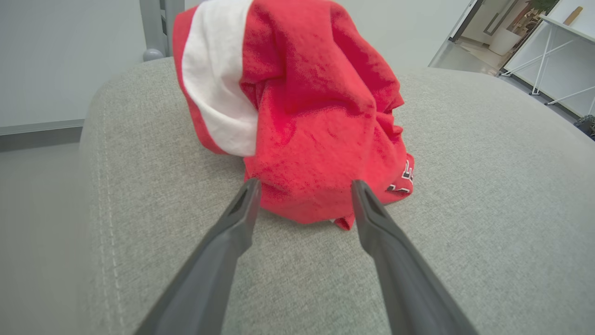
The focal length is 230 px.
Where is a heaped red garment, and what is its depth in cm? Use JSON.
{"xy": [302, 116], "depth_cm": 12.3}
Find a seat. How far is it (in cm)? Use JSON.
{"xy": [464, 232], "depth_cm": 17.4}
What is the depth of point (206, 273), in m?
0.063
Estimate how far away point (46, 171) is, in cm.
46.7
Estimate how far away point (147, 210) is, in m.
0.146
